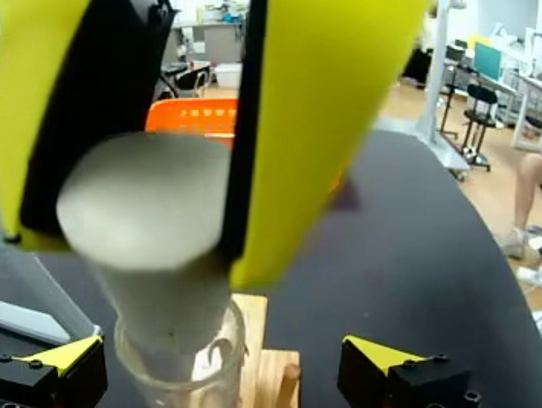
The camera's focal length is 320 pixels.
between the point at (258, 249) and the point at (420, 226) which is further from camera point at (420, 226)
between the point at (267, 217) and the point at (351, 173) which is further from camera point at (351, 173)
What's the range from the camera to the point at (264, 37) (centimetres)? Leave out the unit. 6
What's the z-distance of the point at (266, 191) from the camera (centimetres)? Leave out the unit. 6
